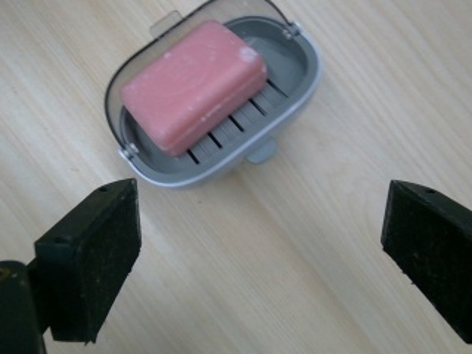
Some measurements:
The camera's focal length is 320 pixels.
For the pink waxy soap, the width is 1.9 inches.
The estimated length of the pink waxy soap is 2.9 inches.
